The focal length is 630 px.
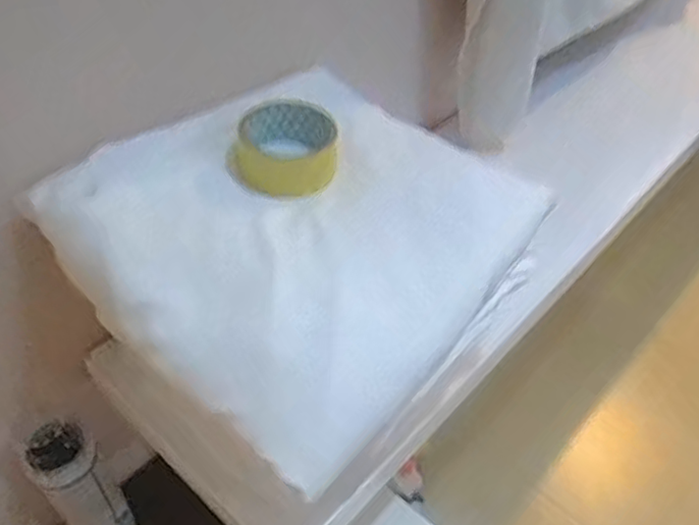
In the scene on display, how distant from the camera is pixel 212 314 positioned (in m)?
0.455

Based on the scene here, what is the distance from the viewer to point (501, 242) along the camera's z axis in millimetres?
539

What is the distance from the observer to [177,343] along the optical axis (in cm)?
45.2

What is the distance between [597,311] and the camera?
1.397 metres

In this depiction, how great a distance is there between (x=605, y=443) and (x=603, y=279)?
0.434 metres

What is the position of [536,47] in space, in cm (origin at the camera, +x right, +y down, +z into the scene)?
(25.4, -29.2, 85.0)

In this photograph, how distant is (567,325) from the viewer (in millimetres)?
1398

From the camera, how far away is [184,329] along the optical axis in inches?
17.83

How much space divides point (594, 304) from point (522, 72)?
69.6 cm

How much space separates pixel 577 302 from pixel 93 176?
1.124 metres

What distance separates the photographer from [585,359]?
57.32 inches

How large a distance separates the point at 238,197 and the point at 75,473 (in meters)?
0.348

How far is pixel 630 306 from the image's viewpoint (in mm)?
1442

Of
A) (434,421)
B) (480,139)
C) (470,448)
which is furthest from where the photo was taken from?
(470,448)

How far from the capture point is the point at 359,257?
0.498 meters

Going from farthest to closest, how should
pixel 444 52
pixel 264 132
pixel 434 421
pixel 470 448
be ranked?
1. pixel 470 448
2. pixel 444 52
3. pixel 434 421
4. pixel 264 132

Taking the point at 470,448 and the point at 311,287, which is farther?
the point at 470,448

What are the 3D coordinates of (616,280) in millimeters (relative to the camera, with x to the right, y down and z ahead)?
(578, 40, 1347)

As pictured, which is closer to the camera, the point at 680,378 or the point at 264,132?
the point at 264,132

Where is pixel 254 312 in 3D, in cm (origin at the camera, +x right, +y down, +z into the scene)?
(-6.9, 3.6, 45.8)

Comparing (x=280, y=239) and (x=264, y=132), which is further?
(x=264, y=132)

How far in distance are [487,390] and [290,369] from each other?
1.079 meters

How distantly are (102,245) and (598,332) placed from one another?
1.237 m
